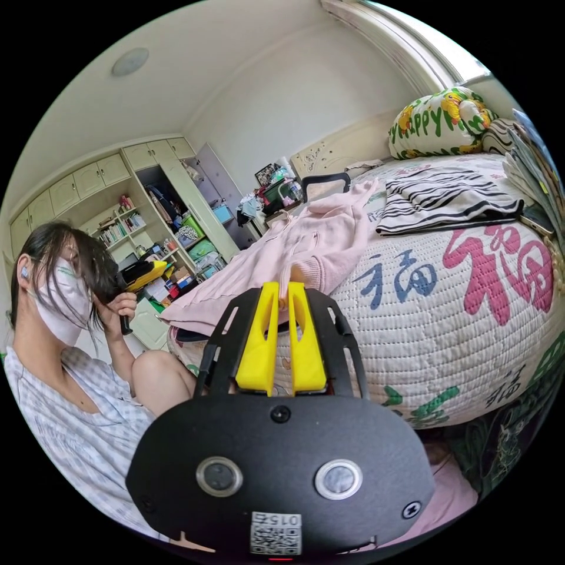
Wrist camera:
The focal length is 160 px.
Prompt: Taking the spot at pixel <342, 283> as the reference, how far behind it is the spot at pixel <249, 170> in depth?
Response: 2.24 m

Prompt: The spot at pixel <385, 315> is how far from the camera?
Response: 0.16 m

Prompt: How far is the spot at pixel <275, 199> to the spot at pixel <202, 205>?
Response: 1.38 m

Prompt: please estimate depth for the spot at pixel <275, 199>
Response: 2.23 m

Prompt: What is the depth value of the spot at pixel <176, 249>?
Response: 2.16 m

